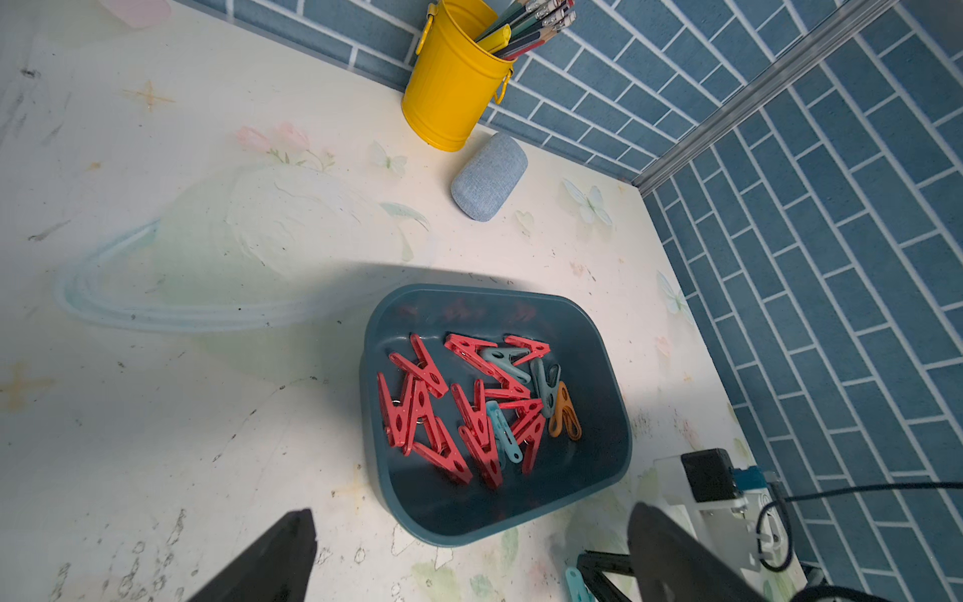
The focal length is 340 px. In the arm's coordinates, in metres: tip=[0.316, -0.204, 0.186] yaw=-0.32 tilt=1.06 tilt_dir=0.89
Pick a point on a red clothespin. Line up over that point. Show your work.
Red clothespin: pixel (426, 370)
Going straight down, the gripper lands at: (330, 511)
Offset right in the picture ~ 0.057 m
Offset up in the picture ~ 0.099 m
Picture right, in the arm's axes = (cos(yaw), sin(yaw)) = (cos(-0.32), sin(-0.32)) = (0.949, -0.315)
Picture up, in the arm's axes = (-sin(yaw), cos(yaw)) = (0.315, 0.949)
Move = offset right * picture right + offset up * picture up = 0.057 * (0.949, -0.315) + 0.099 * (0.315, 0.949) = (0.085, 0.076) m
Target = tip + move = (0.316, -0.204) + (0.085, 0.076) = (0.401, -0.128) m
Length of the move = sqrt(0.085**2 + 0.076**2) = 0.114 m
Lined up before moving (within 0.02 m)? 0.114 >= 0.02, so no
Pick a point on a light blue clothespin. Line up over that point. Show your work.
Light blue clothespin: pixel (493, 410)
Going straight down, the gripper lands at: (330, 511)
Offset right in the picture ~ 0.127 m
Offset up in the picture ~ 0.077 m
Picture right, in the arm's axes = (cos(yaw), sin(yaw)) = (cos(-0.32), sin(-0.32)) = (0.949, -0.315)
Picture up, in the arm's axes = (-sin(yaw), cos(yaw)) = (0.315, 0.949)
Move = offset right * picture right + offset up * picture up = 0.127 * (0.949, -0.315) + 0.077 * (0.315, 0.949) = (0.145, 0.033) m
Target = tip + move = (0.316, -0.204) + (0.145, 0.033) = (0.461, -0.171) m
Length of the move = sqrt(0.145**2 + 0.033**2) = 0.149 m
Lined up before moving (within 0.02 m)? 0.149 >= 0.02, so no
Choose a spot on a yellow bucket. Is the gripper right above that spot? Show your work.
Yellow bucket: pixel (459, 76)
Going straight down, the gripper lands at: (330, 511)
Offset right in the picture ~ 0.040 m
Offset up in the picture ~ 0.377 m
Picture right, in the arm's axes = (cos(yaw), sin(yaw)) = (cos(-0.32), sin(-0.32)) = (0.949, -0.315)
Picture up, in the arm's axes = (-sin(yaw), cos(yaw)) = (0.315, 0.949)
Move = offset right * picture right + offset up * picture up = 0.040 * (0.949, -0.315) + 0.377 * (0.315, 0.949) = (0.157, 0.345) m
Target = tip + move = (0.316, -0.204) + (0.157, 0.345) = (0.473, 0.141) m
Length of the move = sqrt(0.157**2 + 0.345**2) = 0.379 m
Lined up (within 0.02 m)? 0.379 >= 0.02, so no
